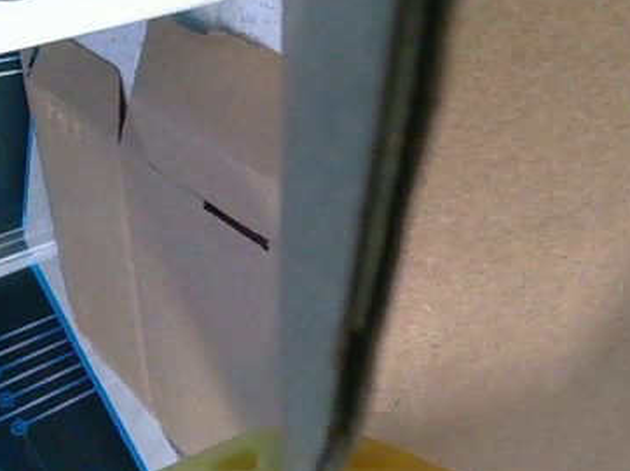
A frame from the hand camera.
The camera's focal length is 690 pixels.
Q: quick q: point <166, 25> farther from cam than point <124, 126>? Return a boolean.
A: False
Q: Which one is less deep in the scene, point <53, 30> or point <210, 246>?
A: point <53, 30>
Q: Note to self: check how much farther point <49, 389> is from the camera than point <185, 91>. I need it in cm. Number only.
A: 45.7
